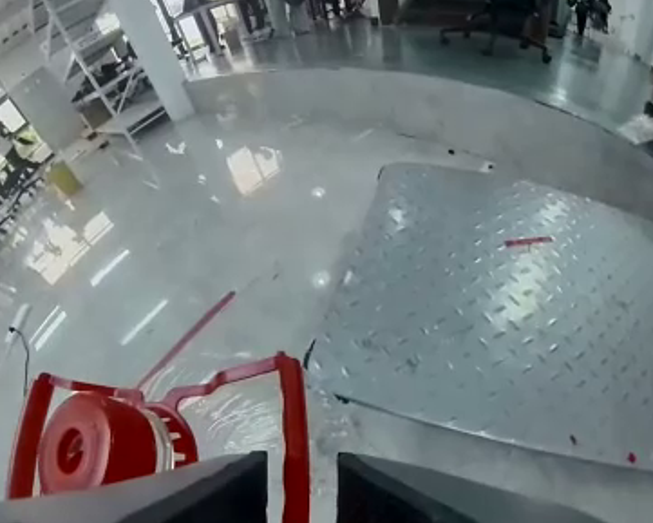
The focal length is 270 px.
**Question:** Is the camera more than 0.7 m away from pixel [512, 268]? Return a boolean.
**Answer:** False

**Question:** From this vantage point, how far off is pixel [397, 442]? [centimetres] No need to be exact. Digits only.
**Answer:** 45

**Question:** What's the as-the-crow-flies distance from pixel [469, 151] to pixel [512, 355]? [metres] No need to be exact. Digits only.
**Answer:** 1.00

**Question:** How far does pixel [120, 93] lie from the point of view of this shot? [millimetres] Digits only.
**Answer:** 2977

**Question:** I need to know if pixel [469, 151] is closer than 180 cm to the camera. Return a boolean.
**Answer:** True

